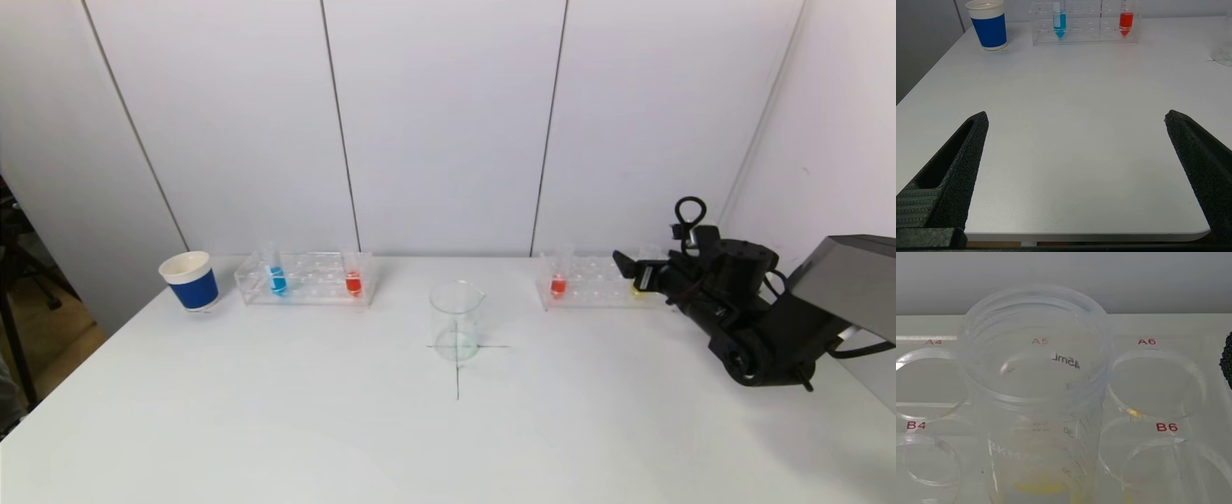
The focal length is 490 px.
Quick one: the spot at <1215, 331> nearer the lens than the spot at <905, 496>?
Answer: No
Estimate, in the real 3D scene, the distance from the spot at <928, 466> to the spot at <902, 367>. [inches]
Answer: About 2.5 inches
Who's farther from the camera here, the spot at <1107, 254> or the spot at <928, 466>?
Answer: The spot at <1107, 254>
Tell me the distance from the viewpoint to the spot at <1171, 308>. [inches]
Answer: About 12.3 inches
